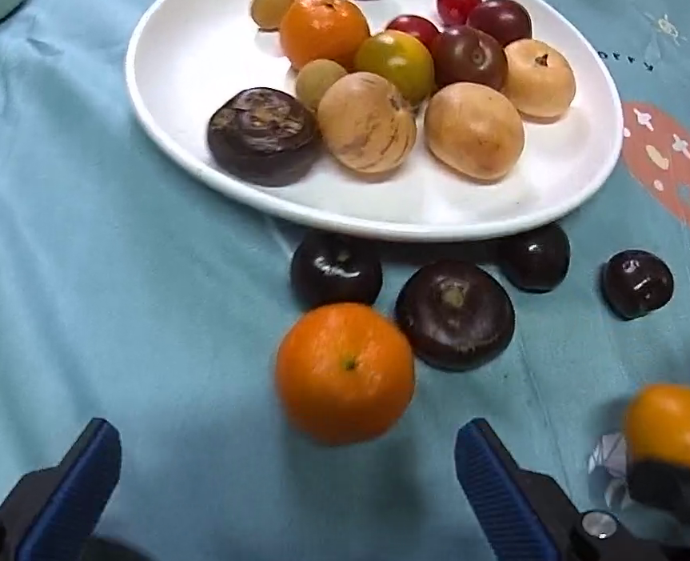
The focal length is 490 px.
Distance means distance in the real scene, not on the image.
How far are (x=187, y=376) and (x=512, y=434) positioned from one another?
4.74 inches

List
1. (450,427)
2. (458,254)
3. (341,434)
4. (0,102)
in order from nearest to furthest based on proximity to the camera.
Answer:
(341,434) < (450,427) < (458,254) < (0,102)

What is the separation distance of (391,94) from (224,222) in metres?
0.086

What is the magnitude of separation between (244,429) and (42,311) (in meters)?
0.095

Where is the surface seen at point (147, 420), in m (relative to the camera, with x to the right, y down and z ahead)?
(-0.068, 0.049, 0.156)

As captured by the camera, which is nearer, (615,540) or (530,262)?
(615,540)

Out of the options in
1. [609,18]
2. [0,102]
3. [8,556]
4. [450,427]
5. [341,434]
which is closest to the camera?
[8,556]

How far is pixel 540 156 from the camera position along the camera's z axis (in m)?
0.225

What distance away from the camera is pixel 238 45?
252mm

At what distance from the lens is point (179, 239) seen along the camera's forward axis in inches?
7.57

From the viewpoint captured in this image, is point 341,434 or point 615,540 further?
point 341,434

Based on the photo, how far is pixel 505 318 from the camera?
6.66 inches

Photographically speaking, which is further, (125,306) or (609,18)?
(609,18)

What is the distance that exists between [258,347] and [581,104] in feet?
0.695

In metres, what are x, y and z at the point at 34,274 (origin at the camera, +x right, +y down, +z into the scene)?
(-0.129, -0.003, 0.177)

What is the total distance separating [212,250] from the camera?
191 mm

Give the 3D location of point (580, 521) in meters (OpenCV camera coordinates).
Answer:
(0.045, 0.044, 0.076)

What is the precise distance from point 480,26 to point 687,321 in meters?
0.190

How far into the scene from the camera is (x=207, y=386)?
0.543 ft

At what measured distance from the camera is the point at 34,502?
0.234 ft

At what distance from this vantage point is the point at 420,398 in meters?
0.172

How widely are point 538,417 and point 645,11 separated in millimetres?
406

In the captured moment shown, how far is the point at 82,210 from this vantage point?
0.640ft
